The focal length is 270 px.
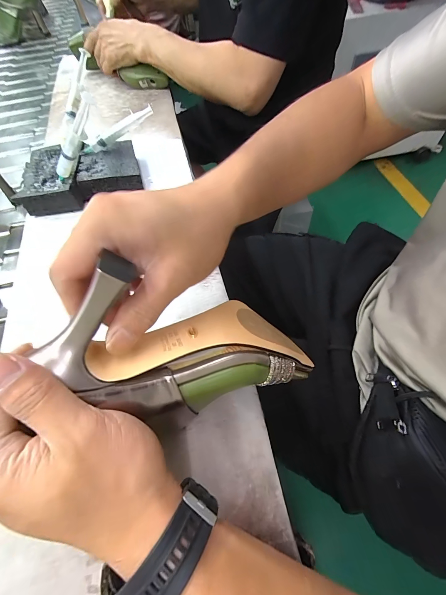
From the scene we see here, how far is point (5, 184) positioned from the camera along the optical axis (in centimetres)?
48.0

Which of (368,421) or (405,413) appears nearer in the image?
(405,413)

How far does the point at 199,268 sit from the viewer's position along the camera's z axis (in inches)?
7.22

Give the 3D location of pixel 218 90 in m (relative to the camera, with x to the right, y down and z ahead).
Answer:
(-0.008, -0.389, 0.513)

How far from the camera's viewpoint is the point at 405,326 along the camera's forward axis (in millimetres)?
306

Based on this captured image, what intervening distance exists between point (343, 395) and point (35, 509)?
325 millimetres

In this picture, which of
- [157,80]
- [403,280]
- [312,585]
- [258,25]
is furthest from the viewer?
[157,80]

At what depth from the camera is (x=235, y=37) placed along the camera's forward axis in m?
0.470

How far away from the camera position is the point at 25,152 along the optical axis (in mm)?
613

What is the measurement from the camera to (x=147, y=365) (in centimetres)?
17.6

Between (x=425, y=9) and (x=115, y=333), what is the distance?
1646 millimetres

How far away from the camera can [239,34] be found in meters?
0.461

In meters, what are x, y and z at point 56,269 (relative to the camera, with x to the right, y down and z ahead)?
(-0.098, -0.016, 0.160)

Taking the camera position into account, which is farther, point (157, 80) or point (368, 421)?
point (157, 80)

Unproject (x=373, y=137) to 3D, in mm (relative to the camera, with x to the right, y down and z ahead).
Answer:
(165, -174, 299)

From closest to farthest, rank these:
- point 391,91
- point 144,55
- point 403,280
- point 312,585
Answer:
1. point 312,585
2. point 391,91
3. point 403,280
4. point 144,55

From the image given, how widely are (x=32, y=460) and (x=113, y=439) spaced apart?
38 mm

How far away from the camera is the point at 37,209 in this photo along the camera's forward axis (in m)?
0.387

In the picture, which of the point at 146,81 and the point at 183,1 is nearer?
the point at 146,81

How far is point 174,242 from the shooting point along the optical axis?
0.169m

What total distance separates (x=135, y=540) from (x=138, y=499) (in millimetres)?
18

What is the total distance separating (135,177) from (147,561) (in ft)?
1.343

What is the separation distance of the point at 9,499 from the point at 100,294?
106 mm
